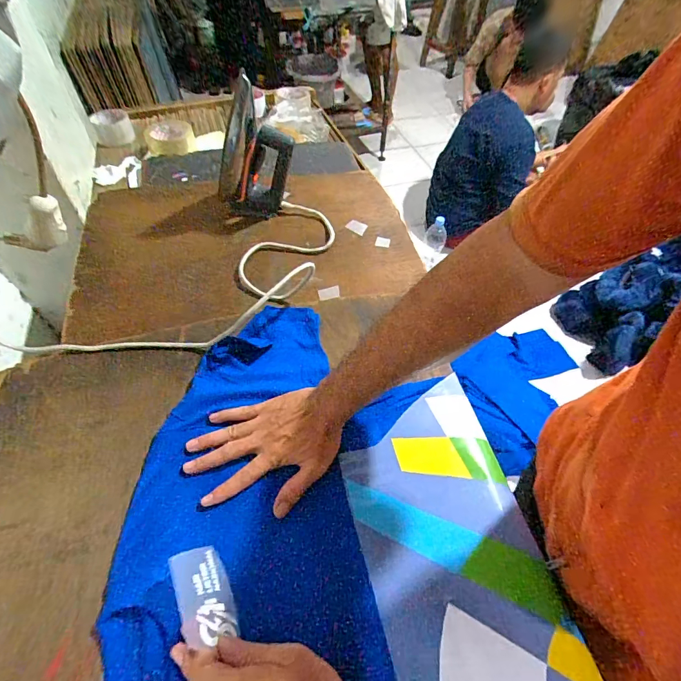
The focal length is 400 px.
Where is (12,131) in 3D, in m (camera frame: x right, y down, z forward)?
(-0.461, -0.293, 0.555)

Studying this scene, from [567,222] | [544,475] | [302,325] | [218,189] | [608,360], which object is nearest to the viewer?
[567,222]

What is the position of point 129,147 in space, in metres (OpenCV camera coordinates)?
(-0.477, -0.436, 0.893)

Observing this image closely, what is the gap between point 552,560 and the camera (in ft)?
1.358

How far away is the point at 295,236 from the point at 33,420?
46.9 cm

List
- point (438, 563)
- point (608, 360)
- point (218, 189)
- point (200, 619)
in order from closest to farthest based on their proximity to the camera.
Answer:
point (200, 619) < point (438, 563) < point (218, 189) < point (608, 360)

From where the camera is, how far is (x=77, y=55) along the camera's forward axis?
1.399 metres

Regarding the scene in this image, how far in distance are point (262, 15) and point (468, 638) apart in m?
2.517

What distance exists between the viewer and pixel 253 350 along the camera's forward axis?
0.542 meters

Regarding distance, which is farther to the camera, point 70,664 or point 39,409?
point 39,409

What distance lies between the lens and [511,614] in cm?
37.7

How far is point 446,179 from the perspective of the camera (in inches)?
72.72

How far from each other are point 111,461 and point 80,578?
0.125m

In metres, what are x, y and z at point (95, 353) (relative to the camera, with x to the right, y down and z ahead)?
(-0.345, 0.019, 0.556)

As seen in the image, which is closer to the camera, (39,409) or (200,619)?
(200,619)

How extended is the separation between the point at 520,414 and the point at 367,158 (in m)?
1.722

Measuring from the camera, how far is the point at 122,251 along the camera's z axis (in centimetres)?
65.9

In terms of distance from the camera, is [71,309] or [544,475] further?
[71,309]

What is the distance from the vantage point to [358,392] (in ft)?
1.417

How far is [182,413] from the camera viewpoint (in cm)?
49.5

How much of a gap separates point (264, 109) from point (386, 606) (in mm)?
1132

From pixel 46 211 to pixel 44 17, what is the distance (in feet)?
4.263

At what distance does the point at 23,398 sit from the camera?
52.5cm
